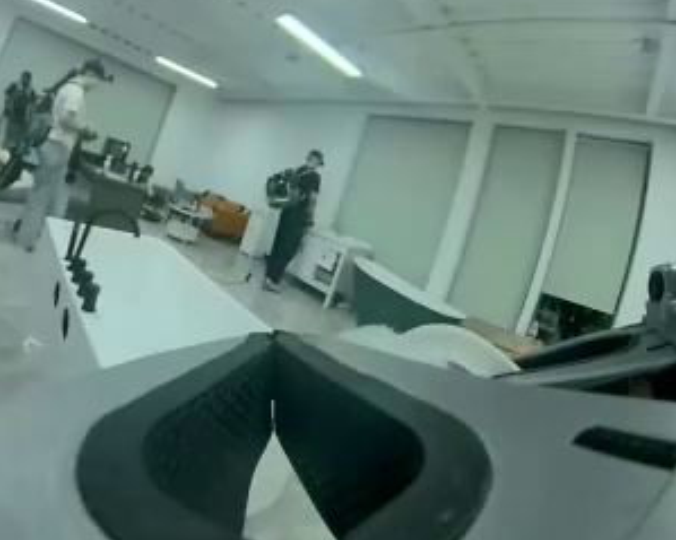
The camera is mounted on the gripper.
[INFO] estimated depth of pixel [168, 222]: 436.3 centimeters
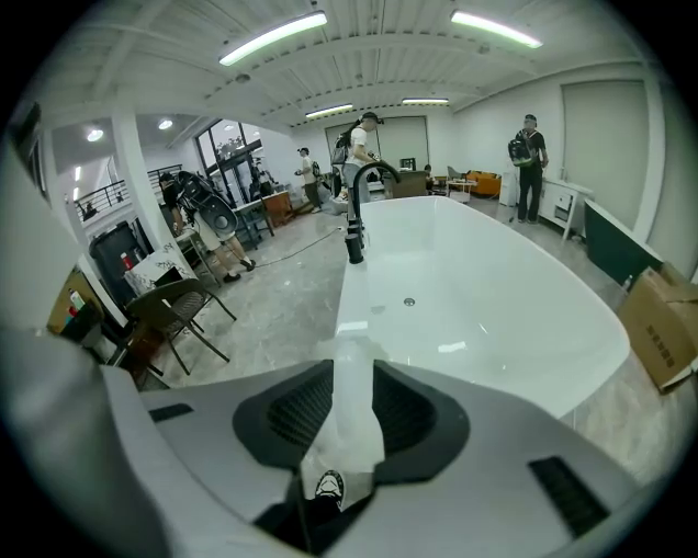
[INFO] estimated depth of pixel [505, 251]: 55.3 centimeters
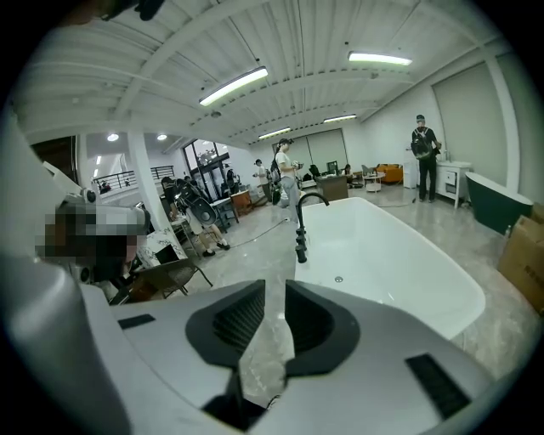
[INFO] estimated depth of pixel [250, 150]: 535.3 centimeters
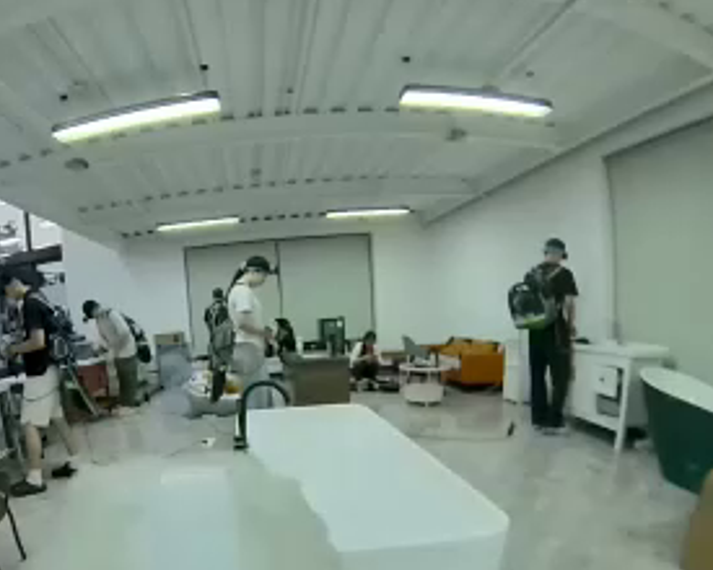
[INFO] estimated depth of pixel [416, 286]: 683.7 centimeters
